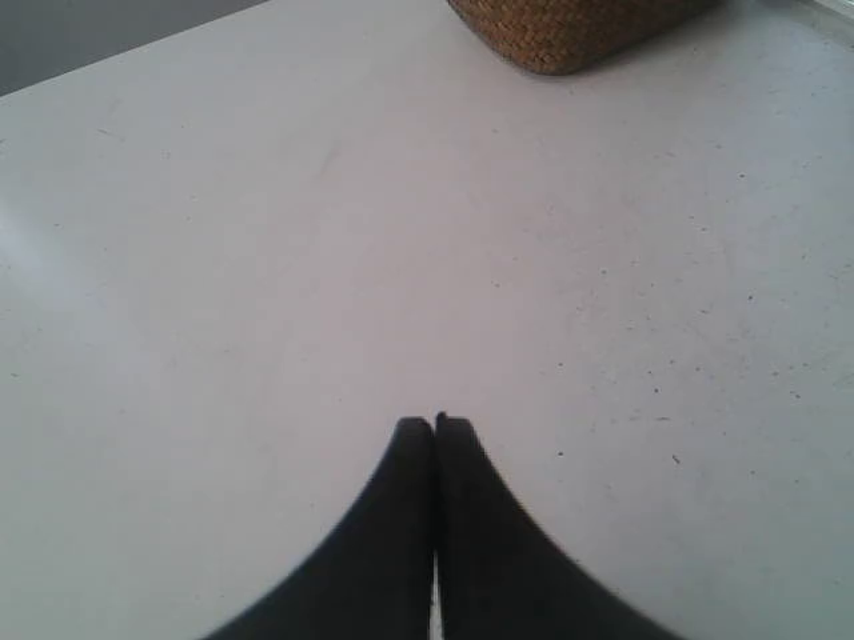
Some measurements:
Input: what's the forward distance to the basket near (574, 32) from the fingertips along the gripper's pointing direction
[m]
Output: About 0.323 m.
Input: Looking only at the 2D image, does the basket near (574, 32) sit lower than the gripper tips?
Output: No.
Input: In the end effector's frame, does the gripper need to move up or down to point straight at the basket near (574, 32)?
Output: Up.
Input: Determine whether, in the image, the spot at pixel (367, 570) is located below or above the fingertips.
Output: Below.
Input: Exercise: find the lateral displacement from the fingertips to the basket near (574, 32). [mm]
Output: Right 87 mm.
